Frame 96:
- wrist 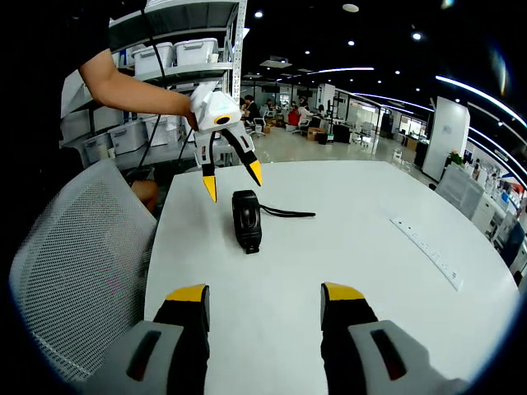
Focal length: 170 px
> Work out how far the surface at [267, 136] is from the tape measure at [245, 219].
Around 452 cm
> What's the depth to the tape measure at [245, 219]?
Around 28 cm
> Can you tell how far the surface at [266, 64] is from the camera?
Around 411 cm
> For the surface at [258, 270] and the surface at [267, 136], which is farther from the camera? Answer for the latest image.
The surface at [267, 136]
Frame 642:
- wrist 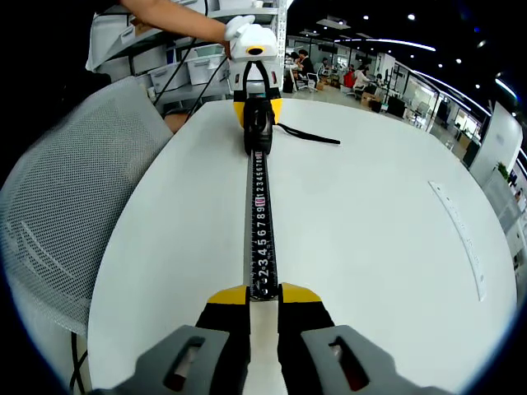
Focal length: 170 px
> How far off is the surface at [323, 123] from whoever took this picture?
Around 39 cm
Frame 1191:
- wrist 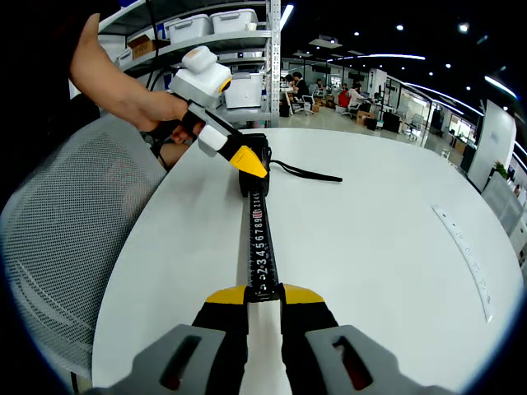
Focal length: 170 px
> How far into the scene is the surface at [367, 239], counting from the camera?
Around 20 cm
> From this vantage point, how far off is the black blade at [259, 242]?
Around 15 cm
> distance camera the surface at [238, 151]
Around 21 cm
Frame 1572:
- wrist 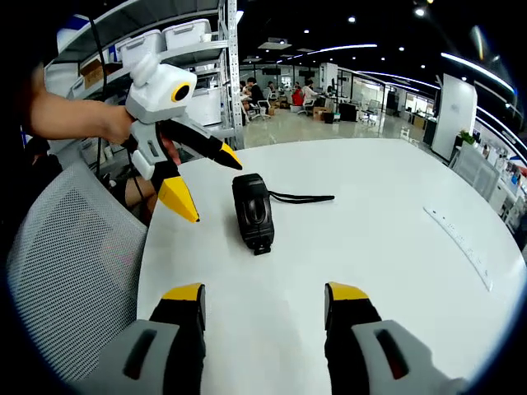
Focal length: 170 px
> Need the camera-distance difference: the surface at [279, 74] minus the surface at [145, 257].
Around 443 cm
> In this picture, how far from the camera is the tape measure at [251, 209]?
Around 22 cm
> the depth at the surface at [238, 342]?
Around 14 cm
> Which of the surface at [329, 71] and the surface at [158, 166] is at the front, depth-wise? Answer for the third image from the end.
The surface at [158, 166]
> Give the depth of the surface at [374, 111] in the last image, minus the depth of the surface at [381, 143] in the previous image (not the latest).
398 cm
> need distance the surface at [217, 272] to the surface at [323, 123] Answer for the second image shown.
Around 41 cm
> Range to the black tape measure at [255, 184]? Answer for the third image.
Around 24 cm
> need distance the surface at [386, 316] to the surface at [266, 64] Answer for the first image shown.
Around 594 cm
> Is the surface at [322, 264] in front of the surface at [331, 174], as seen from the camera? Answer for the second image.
Yes
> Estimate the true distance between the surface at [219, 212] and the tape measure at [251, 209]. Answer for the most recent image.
Around 11 cm
